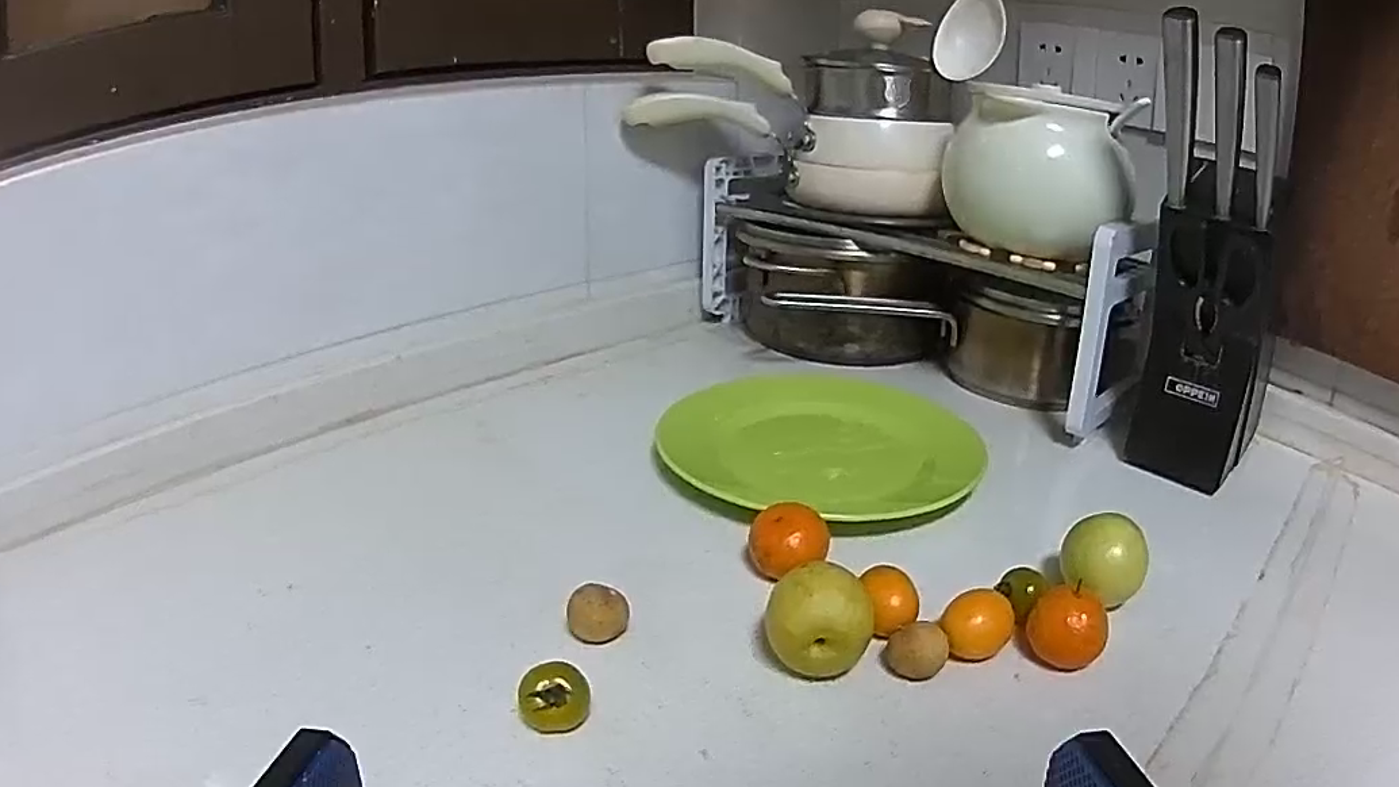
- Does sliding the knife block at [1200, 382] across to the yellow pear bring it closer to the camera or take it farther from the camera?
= closer
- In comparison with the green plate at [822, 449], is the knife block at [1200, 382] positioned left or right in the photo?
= right
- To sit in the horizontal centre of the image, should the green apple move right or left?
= left
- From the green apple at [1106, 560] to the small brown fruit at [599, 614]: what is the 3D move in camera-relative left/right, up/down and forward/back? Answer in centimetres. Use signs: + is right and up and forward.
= [-25.4, -2.2, -0.7]
